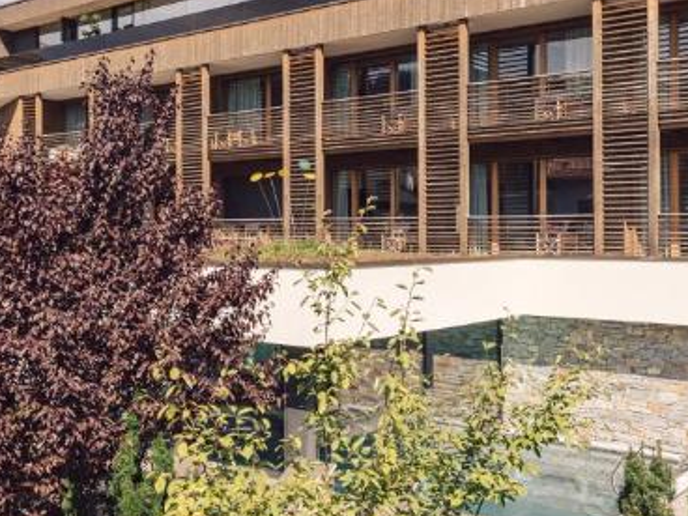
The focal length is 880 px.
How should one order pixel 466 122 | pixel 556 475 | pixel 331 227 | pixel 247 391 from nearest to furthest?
pixel 247 391
pixel 556 475
pixel 466 122
pixel 331 227

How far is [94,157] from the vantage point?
9401mm

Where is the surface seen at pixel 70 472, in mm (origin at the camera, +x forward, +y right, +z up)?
(8769, -2800, -2166)

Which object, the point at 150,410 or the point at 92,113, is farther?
the point at 92,113

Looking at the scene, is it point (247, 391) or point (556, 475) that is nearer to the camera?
point (247, 391)

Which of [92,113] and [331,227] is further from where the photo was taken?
[331,227]

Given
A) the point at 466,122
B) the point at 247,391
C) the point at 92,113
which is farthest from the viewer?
the point at 466,122

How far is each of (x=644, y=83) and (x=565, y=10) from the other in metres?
2.54

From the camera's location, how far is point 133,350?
8786 millimetres

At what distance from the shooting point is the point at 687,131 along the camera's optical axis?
21.0 meters

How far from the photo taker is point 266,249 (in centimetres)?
1610

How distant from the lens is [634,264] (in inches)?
705

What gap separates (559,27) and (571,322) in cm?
730

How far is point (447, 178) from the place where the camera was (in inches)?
893

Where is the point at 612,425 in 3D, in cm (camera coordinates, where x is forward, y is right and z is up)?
(1957, 548, -346)

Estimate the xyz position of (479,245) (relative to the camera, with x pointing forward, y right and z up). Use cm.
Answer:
(2358, 339, 36)

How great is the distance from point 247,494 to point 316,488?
1.42 ft

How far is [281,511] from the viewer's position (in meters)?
5.39

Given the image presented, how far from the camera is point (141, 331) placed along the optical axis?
881cm

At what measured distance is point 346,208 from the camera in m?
26.6

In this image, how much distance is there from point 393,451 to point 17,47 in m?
39.0

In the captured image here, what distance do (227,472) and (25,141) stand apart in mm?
4636

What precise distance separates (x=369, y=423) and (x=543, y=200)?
16.0 meters
